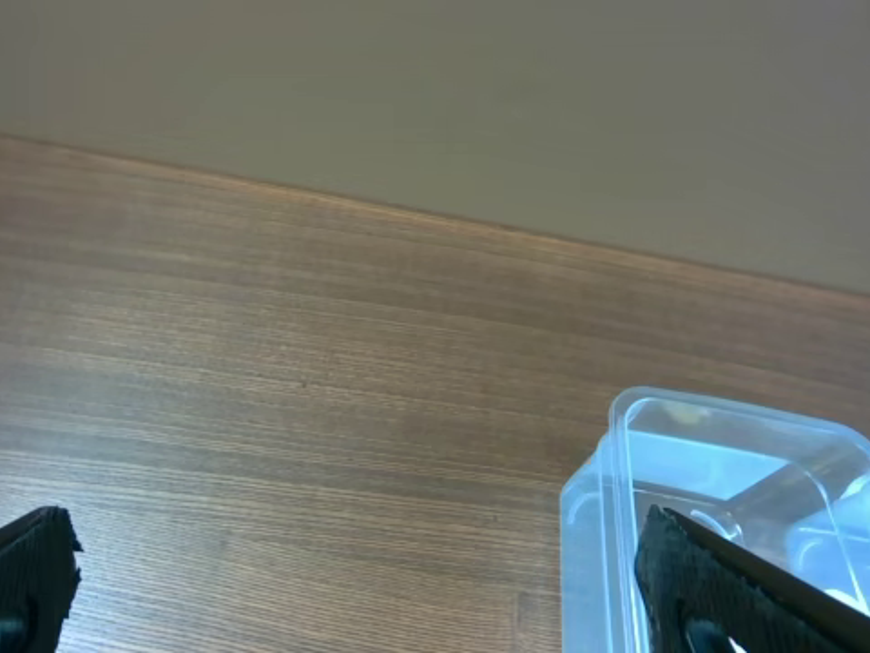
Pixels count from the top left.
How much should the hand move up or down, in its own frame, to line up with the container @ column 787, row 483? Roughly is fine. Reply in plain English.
It's 15 centimetres down in the gripper's frame.
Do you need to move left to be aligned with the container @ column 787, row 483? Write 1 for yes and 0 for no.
0
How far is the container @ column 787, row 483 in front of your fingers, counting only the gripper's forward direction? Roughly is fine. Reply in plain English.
Estimated 18 centimetres.
